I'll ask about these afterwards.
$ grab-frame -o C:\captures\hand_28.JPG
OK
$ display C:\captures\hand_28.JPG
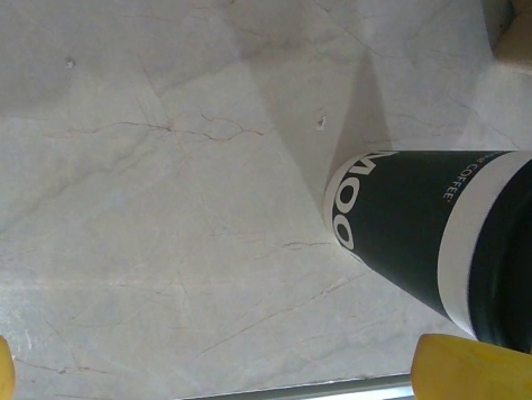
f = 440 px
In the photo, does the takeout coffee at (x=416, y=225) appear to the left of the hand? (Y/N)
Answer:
N
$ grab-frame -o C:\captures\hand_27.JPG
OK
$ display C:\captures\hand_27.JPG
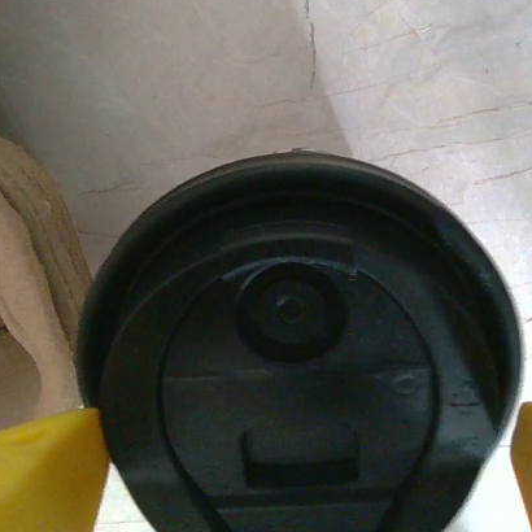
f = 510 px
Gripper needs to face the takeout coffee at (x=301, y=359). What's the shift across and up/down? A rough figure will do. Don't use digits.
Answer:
Left: one millimetre, up: sixteen millimetres
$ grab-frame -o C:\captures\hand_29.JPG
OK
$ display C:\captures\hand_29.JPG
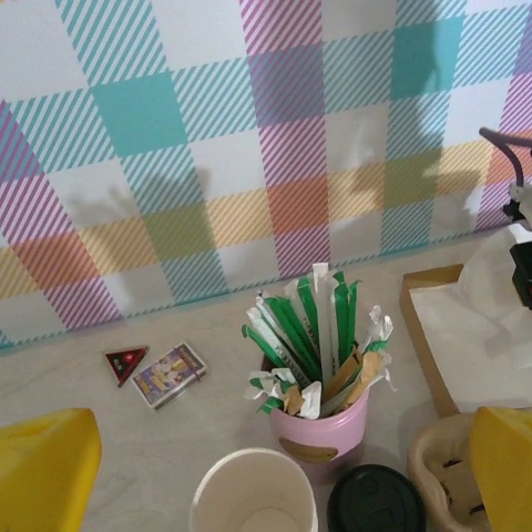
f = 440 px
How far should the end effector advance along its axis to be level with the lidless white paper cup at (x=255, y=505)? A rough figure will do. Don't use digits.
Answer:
One hundred eighty-eight millimetres
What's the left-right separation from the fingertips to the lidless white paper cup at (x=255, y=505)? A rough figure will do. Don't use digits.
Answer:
Left: twenty-two millimetres
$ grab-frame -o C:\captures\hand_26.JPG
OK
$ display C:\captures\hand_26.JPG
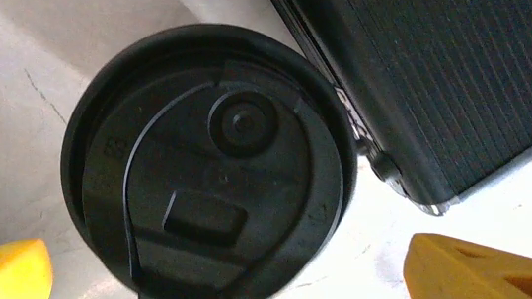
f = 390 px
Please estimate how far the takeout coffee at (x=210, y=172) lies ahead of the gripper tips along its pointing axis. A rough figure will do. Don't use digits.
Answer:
Twenty-three millimetres
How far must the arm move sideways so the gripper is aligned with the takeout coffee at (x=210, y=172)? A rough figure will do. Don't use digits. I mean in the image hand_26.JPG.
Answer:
Left: four millimetres
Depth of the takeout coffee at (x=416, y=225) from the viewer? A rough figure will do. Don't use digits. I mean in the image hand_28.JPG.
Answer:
One hundred eighty-three millimetres
